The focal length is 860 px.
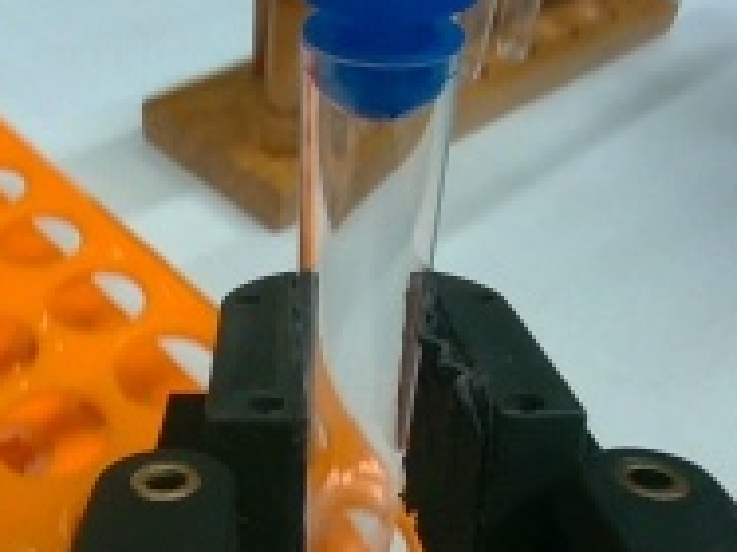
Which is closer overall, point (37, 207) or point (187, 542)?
point (187, 542)

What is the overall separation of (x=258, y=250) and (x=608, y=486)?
186 mm

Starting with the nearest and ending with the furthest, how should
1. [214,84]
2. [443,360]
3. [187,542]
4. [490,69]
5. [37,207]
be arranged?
[187,542]
[443,360]
[37,207]
[214,84]
[490,69]

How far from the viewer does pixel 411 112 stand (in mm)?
66

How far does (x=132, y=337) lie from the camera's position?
0.149m

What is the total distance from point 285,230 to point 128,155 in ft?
0.206

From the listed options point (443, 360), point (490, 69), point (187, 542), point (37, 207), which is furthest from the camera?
point (490, 69)

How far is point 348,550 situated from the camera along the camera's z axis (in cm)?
9.3

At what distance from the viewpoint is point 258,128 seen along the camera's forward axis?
0.868ft

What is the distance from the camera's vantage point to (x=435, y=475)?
0.086 meters

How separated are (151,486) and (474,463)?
2.9cm

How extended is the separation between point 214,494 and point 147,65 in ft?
0.937

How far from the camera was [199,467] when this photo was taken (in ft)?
0.233

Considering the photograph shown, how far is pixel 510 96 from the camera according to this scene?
32.4 centimetres

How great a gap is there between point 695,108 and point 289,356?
1.002 ft

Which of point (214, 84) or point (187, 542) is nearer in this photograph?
point (187, 542)

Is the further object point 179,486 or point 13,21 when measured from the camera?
point 13,21

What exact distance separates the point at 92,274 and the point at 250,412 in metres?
0.097

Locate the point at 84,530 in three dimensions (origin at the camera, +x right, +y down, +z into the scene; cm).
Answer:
(-2.2, 2.0, 6.3)

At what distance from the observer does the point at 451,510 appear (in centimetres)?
8.3

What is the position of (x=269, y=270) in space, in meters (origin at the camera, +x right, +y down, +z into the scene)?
(-0.029, -0.002, 0.243)

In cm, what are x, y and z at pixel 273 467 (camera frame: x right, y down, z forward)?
(-0.9, 1.7, 7.6)

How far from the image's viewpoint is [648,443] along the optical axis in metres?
0.212
